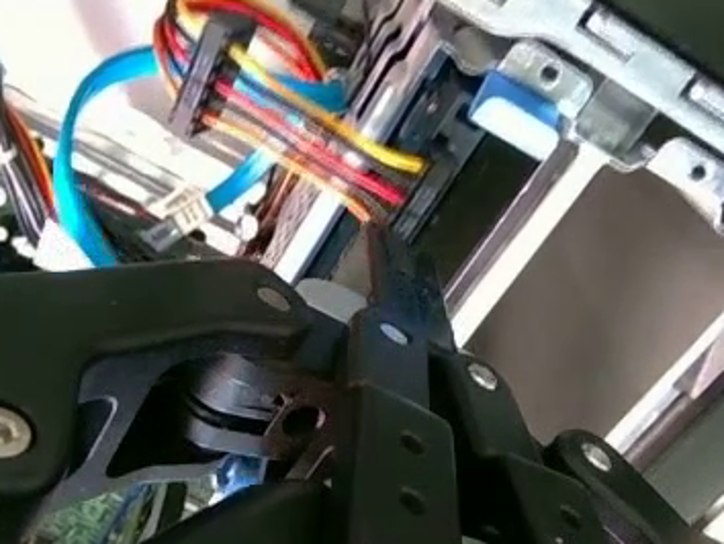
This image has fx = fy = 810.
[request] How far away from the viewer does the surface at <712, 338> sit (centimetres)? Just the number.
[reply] 16.6
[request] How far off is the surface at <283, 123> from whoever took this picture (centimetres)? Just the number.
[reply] 16.0
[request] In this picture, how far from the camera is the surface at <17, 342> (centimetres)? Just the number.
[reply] 8.0
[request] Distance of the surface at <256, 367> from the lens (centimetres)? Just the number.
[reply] 10.9
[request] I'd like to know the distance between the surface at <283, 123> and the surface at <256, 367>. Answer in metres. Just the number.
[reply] 0.066
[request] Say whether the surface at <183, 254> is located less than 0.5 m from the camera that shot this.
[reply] Yes
